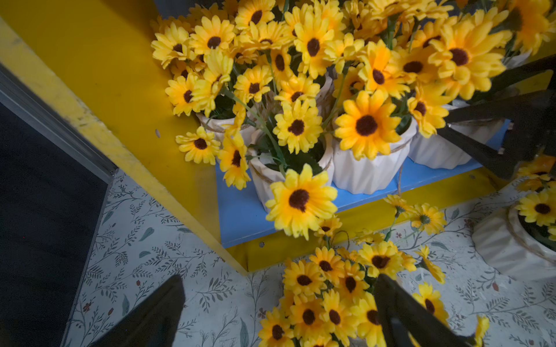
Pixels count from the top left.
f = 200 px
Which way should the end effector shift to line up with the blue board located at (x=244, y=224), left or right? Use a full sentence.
To grasp the blue board located at (x=244, y=224), the jaws have to slide left.
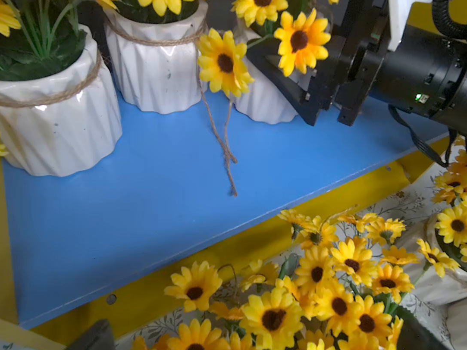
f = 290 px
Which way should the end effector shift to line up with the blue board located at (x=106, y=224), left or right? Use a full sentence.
To grasp the blue board located at (x=106, y=224), the jaws have to slide left.
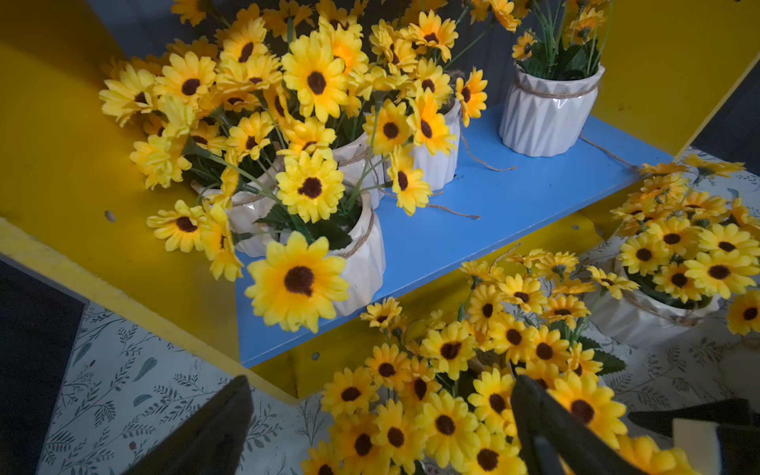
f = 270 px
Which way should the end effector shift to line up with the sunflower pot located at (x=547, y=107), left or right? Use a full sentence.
To grasp the sunflower pot located at (x=547, y=107), the jaws have to slide right.
